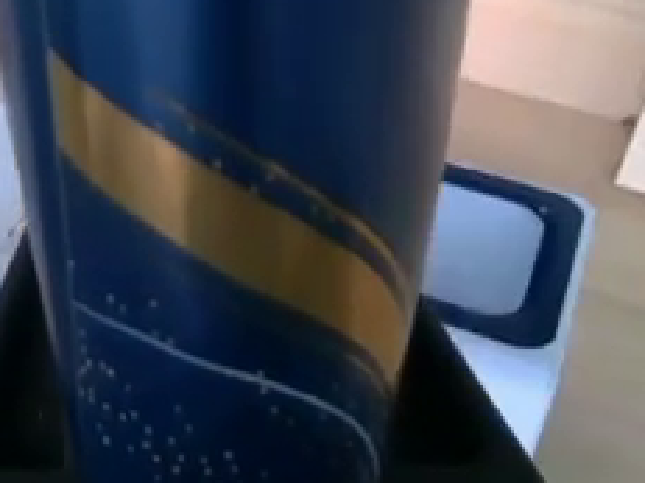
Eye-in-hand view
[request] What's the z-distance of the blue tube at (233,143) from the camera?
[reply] 5.3 centimetres
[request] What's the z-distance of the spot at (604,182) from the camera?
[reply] 48.7 centimetres
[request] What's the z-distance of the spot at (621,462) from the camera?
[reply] 31.4 centimetres
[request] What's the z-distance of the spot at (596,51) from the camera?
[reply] 55.5 centimetres
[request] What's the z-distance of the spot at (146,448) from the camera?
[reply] 6.4 centimetres
